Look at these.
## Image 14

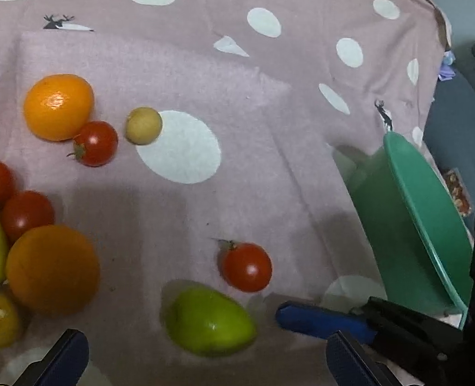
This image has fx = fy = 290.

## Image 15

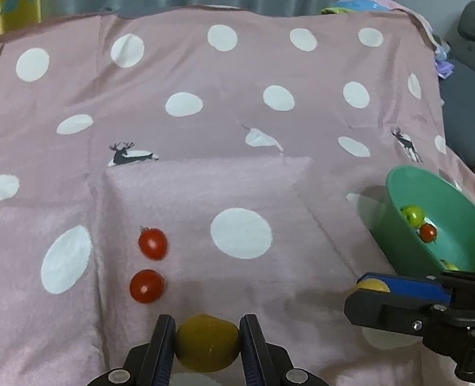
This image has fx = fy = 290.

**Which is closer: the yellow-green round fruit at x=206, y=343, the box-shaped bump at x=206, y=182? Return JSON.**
{"estimate": "yellow-green round fruit"}

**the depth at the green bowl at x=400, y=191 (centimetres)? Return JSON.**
{"estimate_cm": 36.0}

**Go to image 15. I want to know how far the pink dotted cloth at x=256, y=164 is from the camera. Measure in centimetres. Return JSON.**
{"estimate_cm": 36.7}

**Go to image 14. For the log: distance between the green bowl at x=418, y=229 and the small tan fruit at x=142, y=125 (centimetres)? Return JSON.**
{"estimate_cm": 20.7}

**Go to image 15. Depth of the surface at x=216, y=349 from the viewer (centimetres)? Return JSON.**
{"estimate_cm": 9.6}

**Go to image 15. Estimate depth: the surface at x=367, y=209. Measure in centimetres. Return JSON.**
{"estimate_cm": 37.3}

